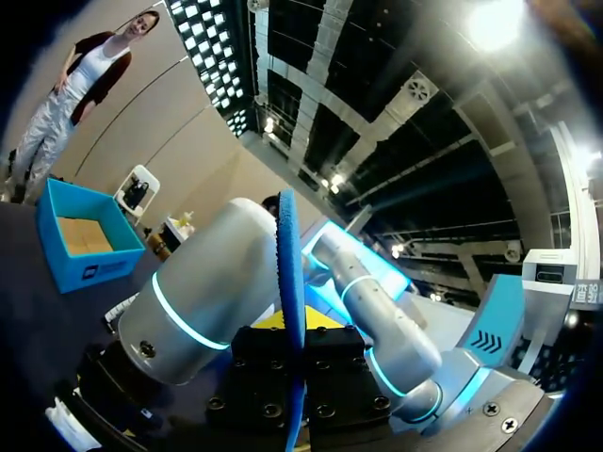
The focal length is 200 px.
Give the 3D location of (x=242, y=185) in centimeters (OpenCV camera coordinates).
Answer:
(-72.4, -57.4, 240.6)

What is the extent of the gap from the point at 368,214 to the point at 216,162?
21.437ft

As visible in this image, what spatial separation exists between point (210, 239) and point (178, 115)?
7.839ft

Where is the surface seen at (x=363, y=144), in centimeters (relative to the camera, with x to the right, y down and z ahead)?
(190.6, -259.1, 541.1)

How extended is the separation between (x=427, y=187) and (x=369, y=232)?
4.174 m

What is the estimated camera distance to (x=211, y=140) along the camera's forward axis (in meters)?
2.152

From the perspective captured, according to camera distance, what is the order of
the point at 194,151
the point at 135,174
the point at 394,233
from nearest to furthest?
the point at 135,174
the point at 194,151
the point at 394,233

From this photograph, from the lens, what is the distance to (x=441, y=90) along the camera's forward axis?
258.5cm

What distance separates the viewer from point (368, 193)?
7067 mm

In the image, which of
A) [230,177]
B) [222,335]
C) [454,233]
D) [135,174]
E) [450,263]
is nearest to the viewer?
[222,335]

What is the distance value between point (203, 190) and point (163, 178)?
0.592 meters

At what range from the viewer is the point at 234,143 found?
239.9 centimetres

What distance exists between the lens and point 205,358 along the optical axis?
12.9 cm

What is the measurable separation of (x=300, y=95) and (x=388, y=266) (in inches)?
234.16

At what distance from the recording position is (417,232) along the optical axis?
6.435m

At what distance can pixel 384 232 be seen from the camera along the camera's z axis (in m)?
8.048

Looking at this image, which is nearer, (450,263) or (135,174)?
(135,174)

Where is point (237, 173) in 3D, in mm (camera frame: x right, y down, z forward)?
(-804, -736, 2428)

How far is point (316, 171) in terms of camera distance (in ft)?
27.331

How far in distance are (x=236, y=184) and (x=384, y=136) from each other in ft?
13.972

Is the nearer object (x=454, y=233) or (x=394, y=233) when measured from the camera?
(x=454, y=233)

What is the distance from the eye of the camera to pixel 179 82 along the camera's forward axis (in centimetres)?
135.9

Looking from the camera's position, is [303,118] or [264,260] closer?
[264,260]
